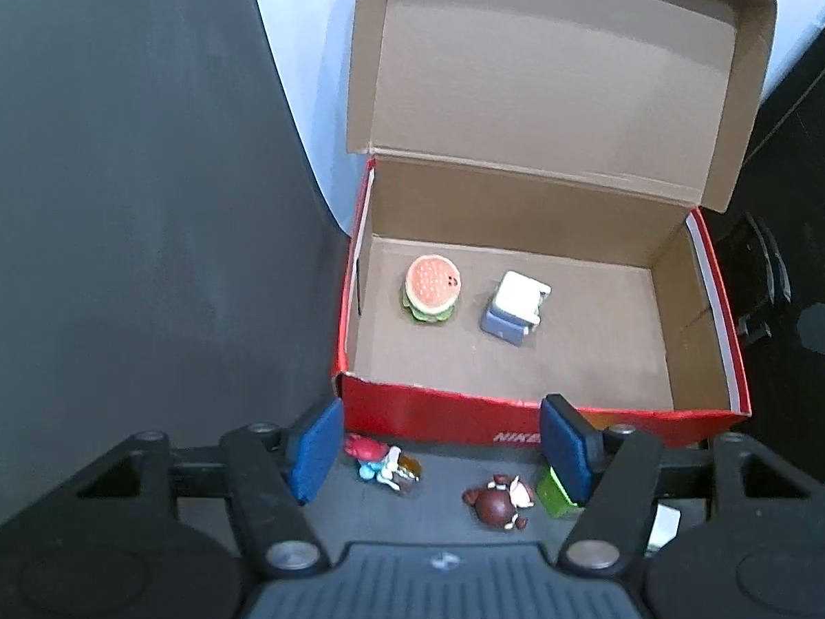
### width of the burger toy at (432, 290)?
1: 7cm 2: 5cm
2

### closer to camera: the dark bench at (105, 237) or the small blue-and-white cube toy at (516, 310)?
1: the small blue-and-white cube toy 2: the dark bench
2

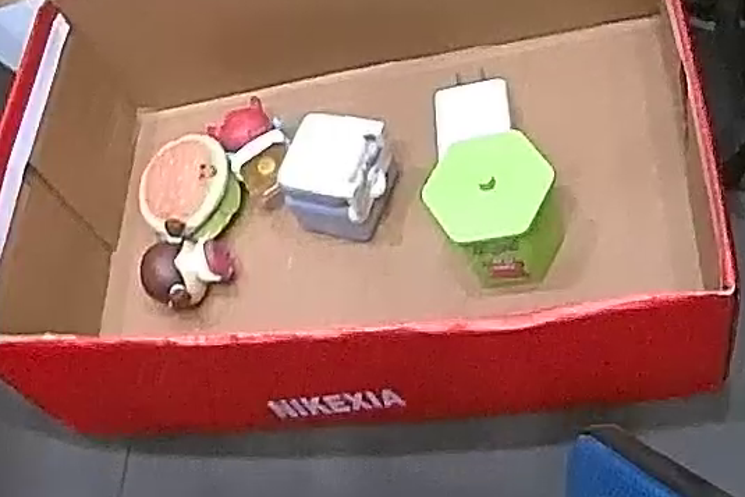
### closer to camera: the white plug or the red shoe box?
1: the white plug 2: the red shoe box
2

